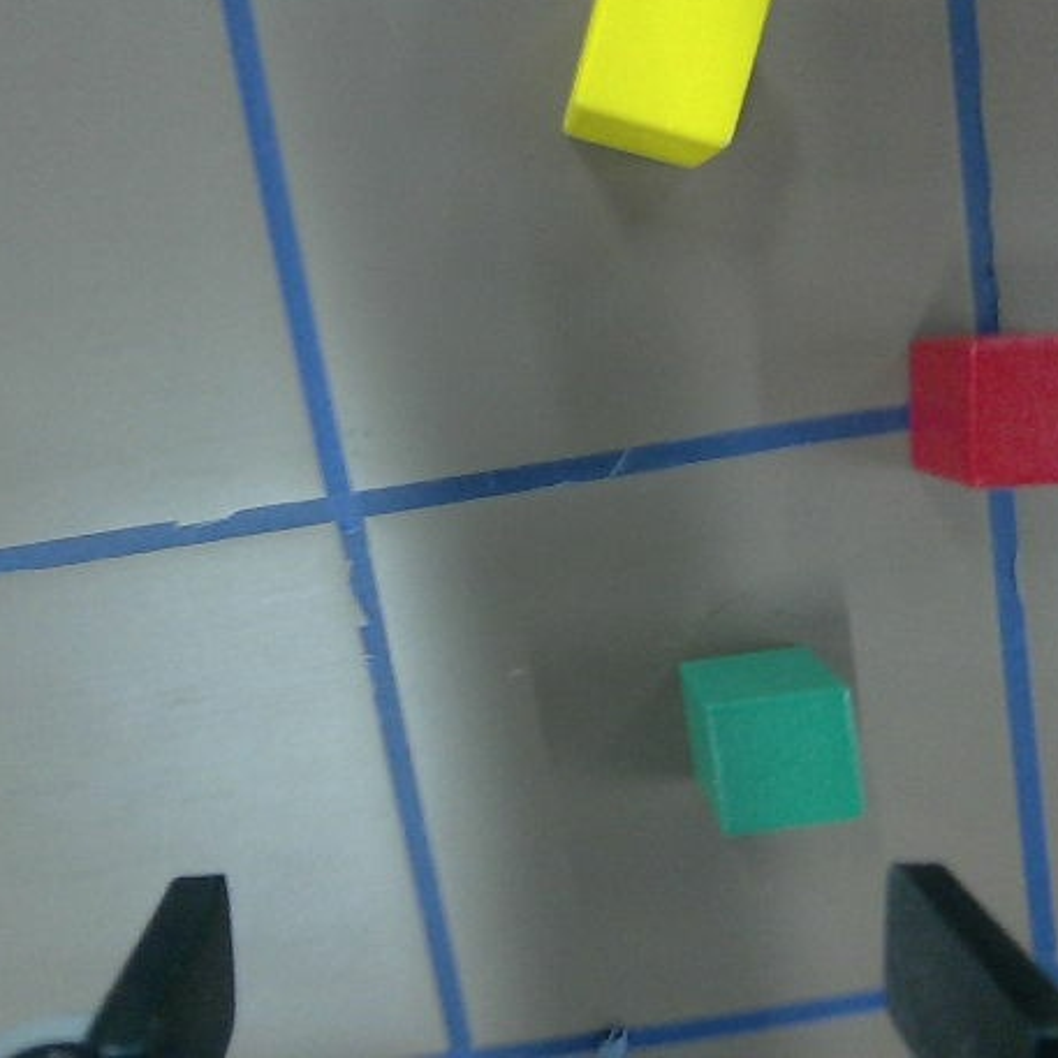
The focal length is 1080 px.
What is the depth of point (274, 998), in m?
0.440
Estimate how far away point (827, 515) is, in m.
0.399
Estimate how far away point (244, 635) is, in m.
0.406
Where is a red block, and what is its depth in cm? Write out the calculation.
Location: (1008, 410)
Endpoints: (1015, 337), (1018, 486)
Apparent size = sqrt((1018 - 1015)**2 + (486 - 337)**2) = 149 px
Actual size ~ 4.9 cm
Depth = focal length * actual size / apparent size = 1080 * 4.9 / 149 = 35.5 cm
